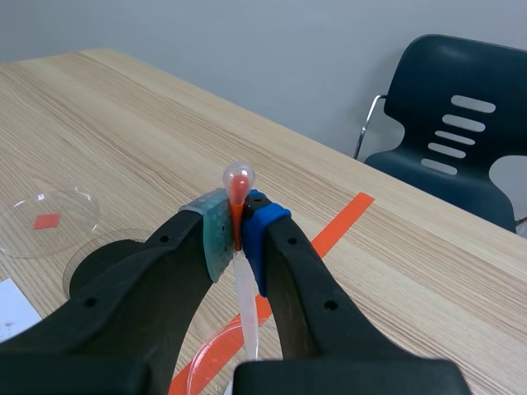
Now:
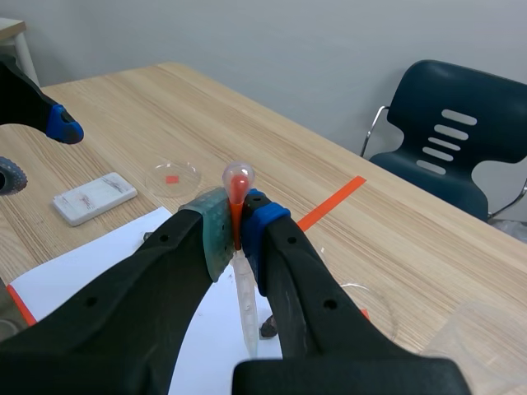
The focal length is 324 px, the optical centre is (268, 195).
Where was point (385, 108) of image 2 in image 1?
[381, 97]
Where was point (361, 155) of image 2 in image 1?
[356, 157]
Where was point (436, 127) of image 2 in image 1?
[445, 118]
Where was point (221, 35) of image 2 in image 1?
[171, 16]
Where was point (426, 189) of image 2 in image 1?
[438, 196]
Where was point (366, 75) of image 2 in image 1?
[353, 58]
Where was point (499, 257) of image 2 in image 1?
out of view
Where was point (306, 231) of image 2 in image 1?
hidden
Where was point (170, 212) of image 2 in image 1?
[22, 288]
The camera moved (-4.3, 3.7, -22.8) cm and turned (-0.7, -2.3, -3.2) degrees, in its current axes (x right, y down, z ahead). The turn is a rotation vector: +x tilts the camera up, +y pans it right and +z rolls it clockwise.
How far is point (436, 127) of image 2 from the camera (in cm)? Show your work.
In image 1: (445, 118)
Lens distortion: small
With the camera's turn undone = (445, 118) rotated by (0.7, 2.3, 3.2) degrees = (467, 123)
Parallax in x = 467 - 436 = 31 px
Pixels from centre = 467 - 268 = 199 px
Depth = (focal length * move right - pixels from centre * move ahead) / parallax = (324 * (-4.3) - 199 * (-22.8)) / 31 = (-1393.2 - (-4537.2)) / 31 = 3144 / 31 = 101.4 cm
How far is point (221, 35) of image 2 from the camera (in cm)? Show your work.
In image 1: (171, 16)
Lens distortion: small
With the camera's turn undone = (171, 16) rotated by (0.7, 2.3, 3.2) degrees = (195, 8)
Parallax in y = 8 - 35 = -27 px
Pixels from centre = 8 - 195 = -187 px
Depth = (focal length * move down - pixels from centre * move ahead) / parallax = (324 * 3.7 - (-187) * (-22.8)) / (-27) = (1198.8 - 4263.6) / (-27) = -3064.8 / (-27) = 113.5 cm
